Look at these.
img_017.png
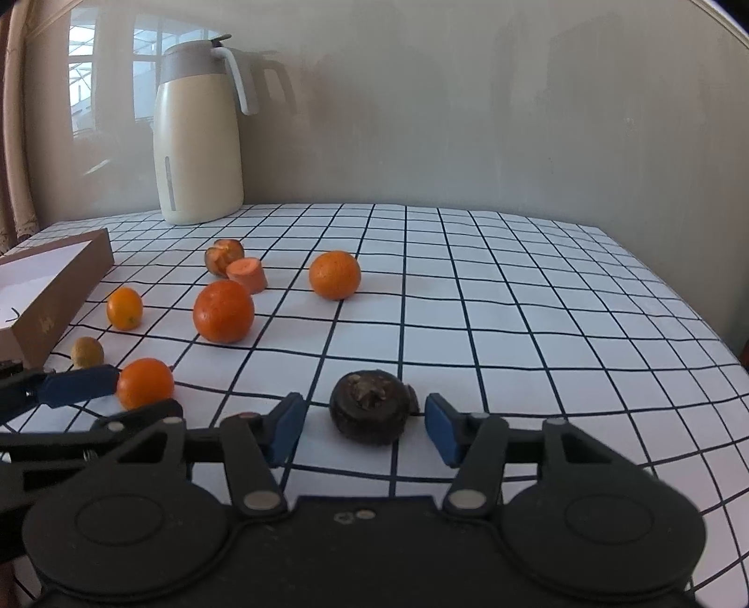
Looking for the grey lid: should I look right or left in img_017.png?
left

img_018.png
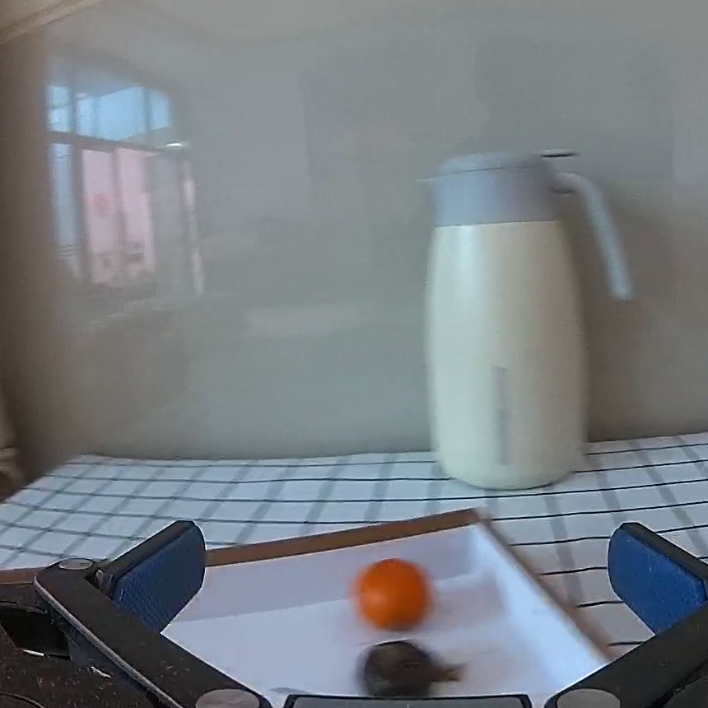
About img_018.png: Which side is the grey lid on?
right

